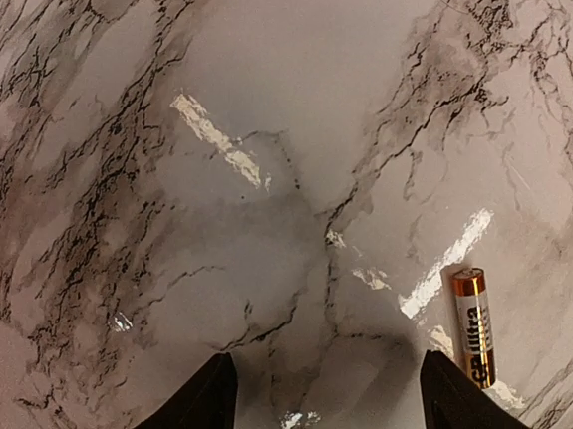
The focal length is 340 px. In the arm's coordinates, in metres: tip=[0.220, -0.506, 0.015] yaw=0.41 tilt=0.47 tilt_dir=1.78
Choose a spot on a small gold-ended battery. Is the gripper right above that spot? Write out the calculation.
Small gold-ended battery: pixel (470, 289)
Going straight down, the gripper lands at: (327, 364)
Gap right in the image: about 0.045 m
Gap up in the image: about 0.024 m
Image right, in the arm's axes = (cos(yaw), sin(yaw)) = (cos(0.41), sin(0.41)) = (0.917, 0.399)
Image up, in the arm's axes = (-sin(yaw), cos(yaw)) = (-0.399, 0.917)
Move = gap right * image right + gap up * image up = 0.045 * (0.917, 0.399) + 0.024 * (-0.399, 0.917) = (0.032, 0.040) m
New position = tip + move = (0.220, -0.506) + (0.032, 0.040) = (0.252, -0.466) m
Distance to move = sqrt(0.032^2 + 0.040^2) = 0.051 m
Lined up (within 0.02 m)? 0.051 >= 0.02, so no
